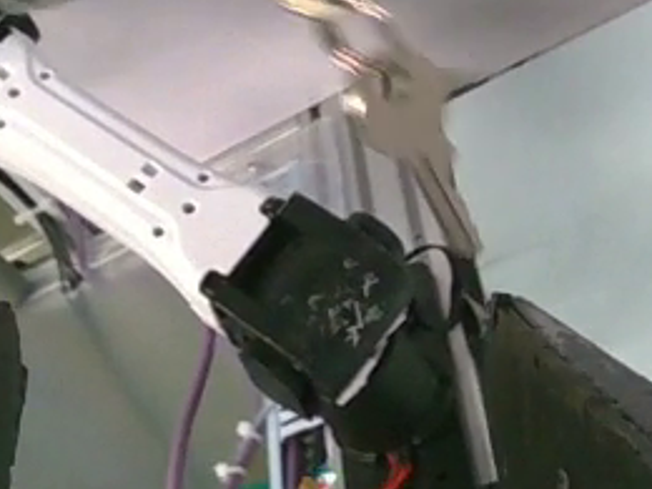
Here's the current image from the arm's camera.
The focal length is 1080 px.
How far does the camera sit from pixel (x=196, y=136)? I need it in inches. The depth is 33.1 in.
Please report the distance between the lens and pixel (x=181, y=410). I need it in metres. I'd say 0.685 m.
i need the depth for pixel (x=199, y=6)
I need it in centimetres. That's 76.2 cm.
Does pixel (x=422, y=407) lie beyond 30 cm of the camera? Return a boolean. true
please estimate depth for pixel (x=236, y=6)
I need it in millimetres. Close to 764 mm.
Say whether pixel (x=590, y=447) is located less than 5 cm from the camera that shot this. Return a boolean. false
